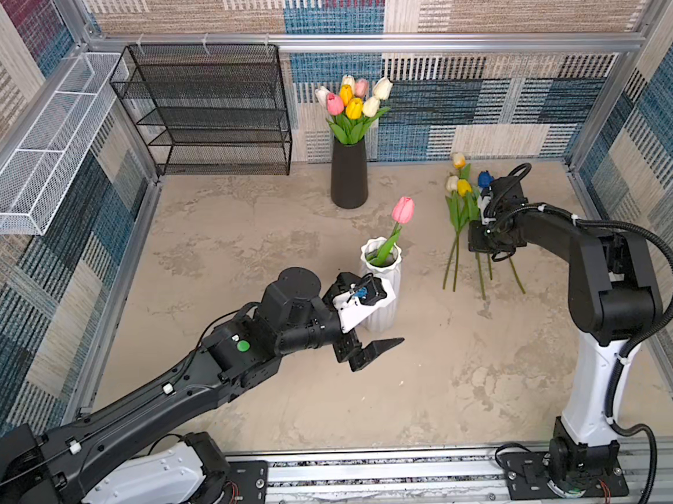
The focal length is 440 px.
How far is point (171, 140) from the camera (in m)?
1.17
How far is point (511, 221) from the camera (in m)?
0.80
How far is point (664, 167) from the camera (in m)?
0.94
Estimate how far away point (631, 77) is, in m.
1.04
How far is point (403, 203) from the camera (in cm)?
73.8
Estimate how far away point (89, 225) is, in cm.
96.8
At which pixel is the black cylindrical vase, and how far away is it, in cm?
(349, 181), 112.4 cm
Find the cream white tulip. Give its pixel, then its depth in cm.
(383, 86), 92.8 cm
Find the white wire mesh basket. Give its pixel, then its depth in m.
(90, 90), 0.913 m
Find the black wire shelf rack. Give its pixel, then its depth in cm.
(201, 109), 113.1 cm
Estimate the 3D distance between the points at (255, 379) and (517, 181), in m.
0.61
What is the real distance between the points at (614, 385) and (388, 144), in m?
0.81
